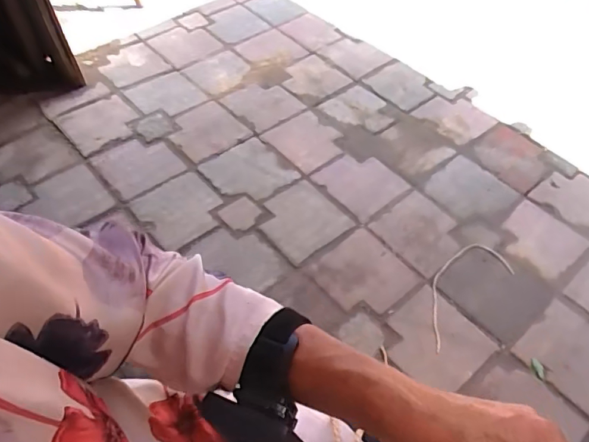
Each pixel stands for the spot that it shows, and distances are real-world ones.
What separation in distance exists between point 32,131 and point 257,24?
0.863 metres

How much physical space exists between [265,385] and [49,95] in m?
1.426

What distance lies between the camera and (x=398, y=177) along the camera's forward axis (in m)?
1.231

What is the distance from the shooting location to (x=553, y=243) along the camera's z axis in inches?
44.87

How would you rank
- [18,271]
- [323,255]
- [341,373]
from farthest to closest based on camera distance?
[323,255]
[341,373]
[18,271]

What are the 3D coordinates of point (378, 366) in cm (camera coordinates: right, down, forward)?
(4.9, 8.6, 27.5)

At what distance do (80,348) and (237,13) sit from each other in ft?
5.486

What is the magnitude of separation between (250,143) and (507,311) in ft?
2.511

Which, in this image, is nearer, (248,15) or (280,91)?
(280,91)

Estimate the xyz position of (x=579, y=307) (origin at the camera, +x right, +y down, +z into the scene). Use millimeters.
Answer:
(630, 192, 1028)

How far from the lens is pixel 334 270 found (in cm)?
102.4

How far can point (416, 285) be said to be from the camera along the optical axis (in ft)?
3.335

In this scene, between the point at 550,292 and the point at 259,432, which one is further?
the point at 550,292

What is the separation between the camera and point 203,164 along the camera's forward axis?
1218 millimetres

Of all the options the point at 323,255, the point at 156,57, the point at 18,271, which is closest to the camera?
the point at 18,271

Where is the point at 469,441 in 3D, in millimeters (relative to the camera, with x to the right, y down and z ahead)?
(91, 114, 241)

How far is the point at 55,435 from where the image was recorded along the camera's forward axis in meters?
0.215

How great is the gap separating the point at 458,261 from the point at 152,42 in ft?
3.978

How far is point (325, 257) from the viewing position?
1040 mm

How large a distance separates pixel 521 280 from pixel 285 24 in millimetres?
1184

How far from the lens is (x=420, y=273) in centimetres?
104.9

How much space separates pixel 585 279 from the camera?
1.079 m

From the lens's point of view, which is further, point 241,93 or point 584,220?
point 241,93
